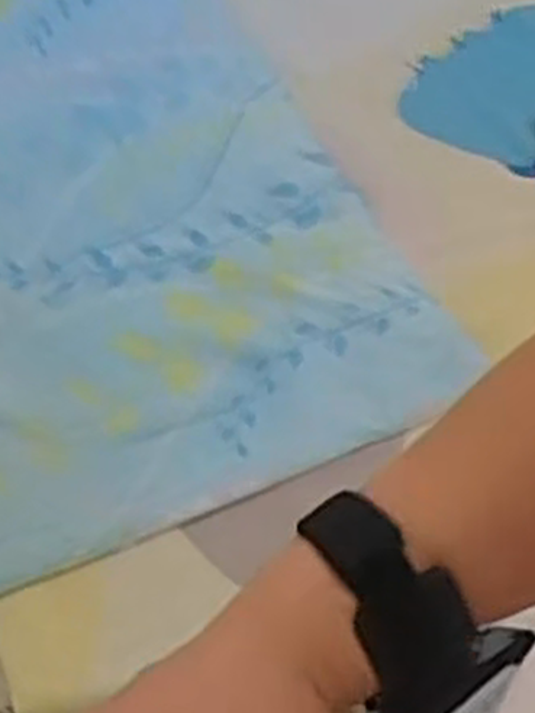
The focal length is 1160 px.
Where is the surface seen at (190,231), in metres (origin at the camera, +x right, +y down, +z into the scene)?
(-0.075, -0.121, 1.126)

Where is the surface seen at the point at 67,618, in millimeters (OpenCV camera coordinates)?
(-156, 204, 892)

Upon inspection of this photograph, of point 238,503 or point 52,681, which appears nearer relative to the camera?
point 52,681

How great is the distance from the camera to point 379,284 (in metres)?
1.084

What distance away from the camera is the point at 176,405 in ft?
3.300

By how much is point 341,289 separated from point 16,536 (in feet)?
1.226

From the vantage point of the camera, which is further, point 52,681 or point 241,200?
point 241,200

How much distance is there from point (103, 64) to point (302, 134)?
23.6 centimetres

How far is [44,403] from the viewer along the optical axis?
1.015m

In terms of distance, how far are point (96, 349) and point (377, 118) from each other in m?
0.394

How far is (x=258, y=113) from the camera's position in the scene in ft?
3.934

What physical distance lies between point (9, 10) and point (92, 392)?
0.520 m

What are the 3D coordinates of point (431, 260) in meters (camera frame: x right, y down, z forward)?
(0.155, -0.091, 1.105)

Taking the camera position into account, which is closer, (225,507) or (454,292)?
(225,507)

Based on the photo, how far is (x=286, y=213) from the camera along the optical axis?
114.6 cm

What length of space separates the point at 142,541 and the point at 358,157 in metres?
0.462

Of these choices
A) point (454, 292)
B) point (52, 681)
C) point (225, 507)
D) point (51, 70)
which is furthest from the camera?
point (51, 70)

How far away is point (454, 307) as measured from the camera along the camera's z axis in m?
1.079

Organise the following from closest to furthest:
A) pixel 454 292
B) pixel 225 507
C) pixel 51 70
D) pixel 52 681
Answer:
pixel 52 681 → pixel 225 507 → pixel 454 292 → pixel 51 70

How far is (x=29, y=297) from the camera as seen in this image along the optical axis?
107.9cm

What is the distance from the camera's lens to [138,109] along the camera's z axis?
3.986 ft

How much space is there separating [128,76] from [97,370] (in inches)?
14.39

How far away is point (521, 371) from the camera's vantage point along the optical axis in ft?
1.270
